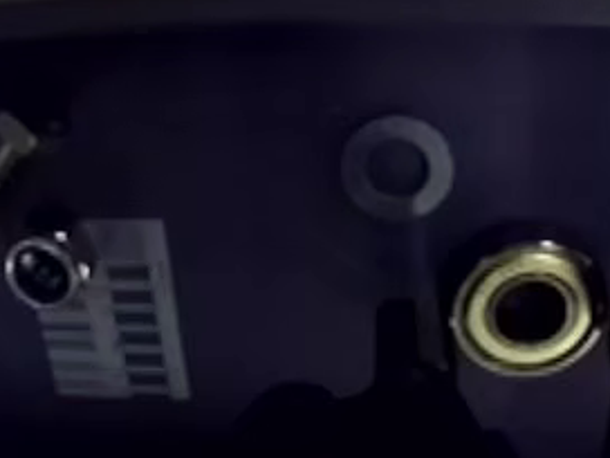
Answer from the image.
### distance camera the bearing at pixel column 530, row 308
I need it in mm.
Approximately 179 mm.

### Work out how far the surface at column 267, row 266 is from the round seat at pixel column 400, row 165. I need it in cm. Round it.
Just about 4 cm.

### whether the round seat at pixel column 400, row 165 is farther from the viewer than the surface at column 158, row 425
No

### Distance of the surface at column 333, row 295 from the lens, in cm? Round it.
I'd estimate 19 cm.

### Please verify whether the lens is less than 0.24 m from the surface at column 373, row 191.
Yes

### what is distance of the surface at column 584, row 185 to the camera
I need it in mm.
177 mm from the camera.

